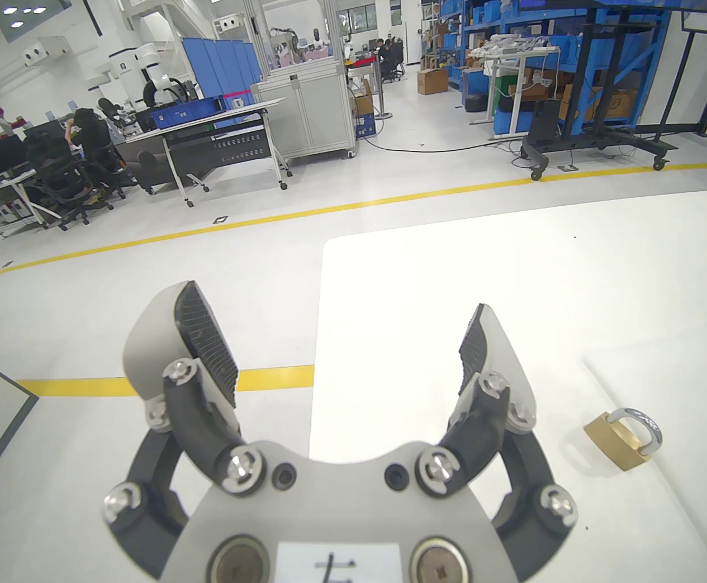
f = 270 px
How far into the scene is the spot at pixel <280, 19>, counting from the camera? Give it in centimeters. 273 centimetres.
If I'm looking through this camera, how far away is the spot at pixel <404, 160>? Give it in centimeters. 275 centimetres.
Find the distance between the spot at pixel <126, 411> and the camera. Give it in centimeters. 115 centimetres.
Ranking the spot at pixel <210, 249> and the spot at pixel <382, 499> by distance from the camera, which comes out farther? The spot at pixel <210, 249>.
What depth would a depth sensor at the camera report for the spot at pixel <422, 174>? Give it in centimeters. 246 centimetres.
